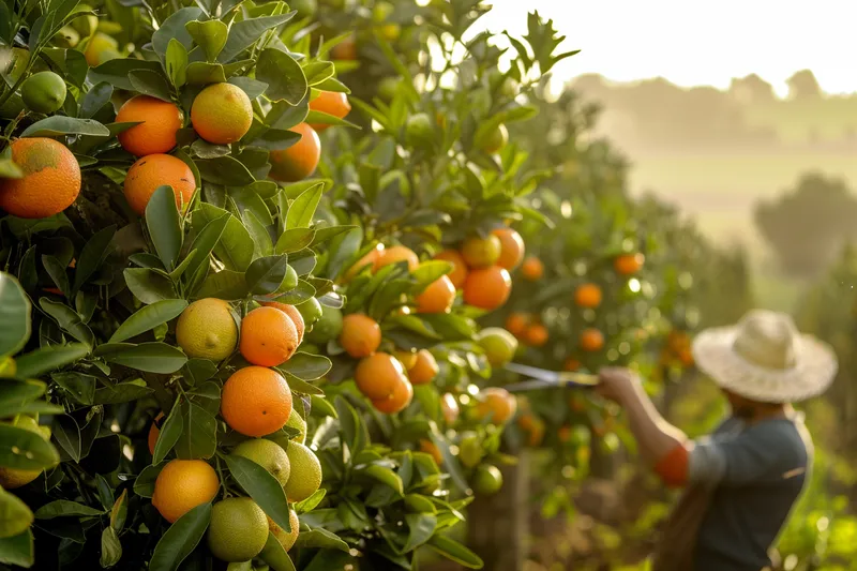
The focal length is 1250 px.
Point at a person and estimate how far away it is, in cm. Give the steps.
Location: (738, 447)
Opposite edges: (693, 569), (772, 312)
Apparent span = sqrt((772 - 693)^2 + (569 - 312)^2) = 269 px
Actual span ≈ 67.1 cm
Distance = focal length * actual span / apparent span = 1250 * 67.1 / 269 = 311.8 cm
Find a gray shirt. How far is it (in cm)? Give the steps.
Location: (748, 489)
Opposite edges: (719, 570), (776, 418)
Apparent span = sqrt((776 - 719)^2 + (570 - 418)^2) = 162 px
Actual span ≈ 39.6 cm
Distance = focal length * actual span / apparent span = 1250 * 39.6 / 162 = 305.6 cm
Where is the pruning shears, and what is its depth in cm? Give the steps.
Location: (549, 378)
Opposite edges: (506, 369), (598, 380)
Apparent span = sqrt((598 - 506)^2 + (380 - 369)^2) = 93 px
Actual span ≈ 23.9 cm
Distance = focal length * actual span / apparent span = 1250 * 23.9 / 93 = 321.2 cm
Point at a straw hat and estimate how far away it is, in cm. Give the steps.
Location: (765, 359)
Opposite edges: (693, 345), (836, 371)
Apparent span = sqrt((836 - 693)^2 + (371 - 345)^2) = 145 px
Actual span ≈ 38.0 cm
Distance = focal length * actual span / apparent span = 1250 * 38.0 / 145 = 327.6 cm
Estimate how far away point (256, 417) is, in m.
1.794
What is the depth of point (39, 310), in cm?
184.2
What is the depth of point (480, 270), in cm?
231.9
